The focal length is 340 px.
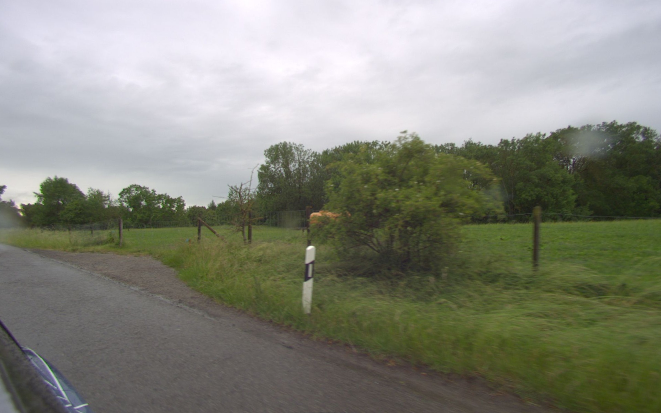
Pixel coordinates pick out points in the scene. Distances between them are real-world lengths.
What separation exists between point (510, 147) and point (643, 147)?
33.3 m

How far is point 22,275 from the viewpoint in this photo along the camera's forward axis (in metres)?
8.07

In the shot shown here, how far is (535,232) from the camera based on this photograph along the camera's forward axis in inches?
190

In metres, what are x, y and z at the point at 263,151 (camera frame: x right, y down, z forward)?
(-13.78, -11.64, 76.92)

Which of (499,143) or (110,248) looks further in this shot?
(499,143)

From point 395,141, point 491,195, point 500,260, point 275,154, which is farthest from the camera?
point 275,154

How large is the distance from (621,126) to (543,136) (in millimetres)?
27286

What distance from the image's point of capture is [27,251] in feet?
49.8

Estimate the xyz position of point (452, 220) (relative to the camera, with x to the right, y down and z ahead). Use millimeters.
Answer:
(1613, 190, 4359)

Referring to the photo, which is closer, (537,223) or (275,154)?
(537,223)

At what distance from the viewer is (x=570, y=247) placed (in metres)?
10.3

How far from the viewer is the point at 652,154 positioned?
68655mm

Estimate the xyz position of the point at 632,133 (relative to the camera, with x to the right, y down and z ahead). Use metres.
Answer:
(64.40, -14.58, 71.90)

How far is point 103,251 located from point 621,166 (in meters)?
97.3

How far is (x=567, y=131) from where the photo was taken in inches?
3106

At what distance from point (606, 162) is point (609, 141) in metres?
4.70

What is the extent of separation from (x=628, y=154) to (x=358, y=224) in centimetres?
9179

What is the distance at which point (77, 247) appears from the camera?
13878mm

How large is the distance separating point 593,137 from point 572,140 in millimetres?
10059

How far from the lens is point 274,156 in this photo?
7576 centimetres

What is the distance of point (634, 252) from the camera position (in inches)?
329

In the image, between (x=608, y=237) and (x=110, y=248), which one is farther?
(x=110, y=248)

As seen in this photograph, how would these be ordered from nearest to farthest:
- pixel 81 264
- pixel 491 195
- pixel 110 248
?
pixel 491 195
pixel 81 264
pixel 110 248
